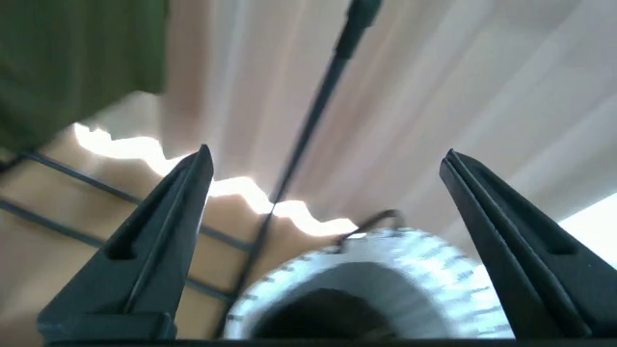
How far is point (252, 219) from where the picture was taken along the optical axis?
0.92 meters

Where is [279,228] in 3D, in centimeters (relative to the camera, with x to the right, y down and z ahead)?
(-8.6, 16.9, 96.1)

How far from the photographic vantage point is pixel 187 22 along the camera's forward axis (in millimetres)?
634

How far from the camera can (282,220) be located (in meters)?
0.98

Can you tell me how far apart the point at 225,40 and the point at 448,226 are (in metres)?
0.80

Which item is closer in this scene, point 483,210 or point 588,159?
point 483,210

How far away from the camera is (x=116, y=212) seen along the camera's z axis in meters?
0.80

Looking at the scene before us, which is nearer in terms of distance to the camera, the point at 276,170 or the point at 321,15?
the point at 321,15

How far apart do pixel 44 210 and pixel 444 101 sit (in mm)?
977

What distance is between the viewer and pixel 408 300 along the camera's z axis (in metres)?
0.65

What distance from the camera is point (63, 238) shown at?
731 millimetres

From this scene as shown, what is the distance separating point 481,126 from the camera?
2.381 feet

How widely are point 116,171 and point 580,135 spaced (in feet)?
3.72

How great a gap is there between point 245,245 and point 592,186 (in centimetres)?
86.2

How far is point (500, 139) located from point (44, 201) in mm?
1109

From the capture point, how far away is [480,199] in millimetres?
111

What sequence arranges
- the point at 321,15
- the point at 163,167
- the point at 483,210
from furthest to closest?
the point at 163,167 > the point at 321,15 > the point at 483,210

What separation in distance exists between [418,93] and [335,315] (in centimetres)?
54.8

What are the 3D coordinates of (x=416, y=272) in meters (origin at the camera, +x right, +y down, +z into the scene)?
(0.223, 0.200, 0.632)

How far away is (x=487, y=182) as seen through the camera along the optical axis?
0.374 ft

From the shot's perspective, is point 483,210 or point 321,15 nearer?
point 483,210

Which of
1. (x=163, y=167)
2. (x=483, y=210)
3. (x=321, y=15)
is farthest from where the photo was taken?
(x=163, y=167)

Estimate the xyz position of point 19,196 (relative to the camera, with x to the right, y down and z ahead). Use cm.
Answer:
(-69.6, 5.4, 74.5)
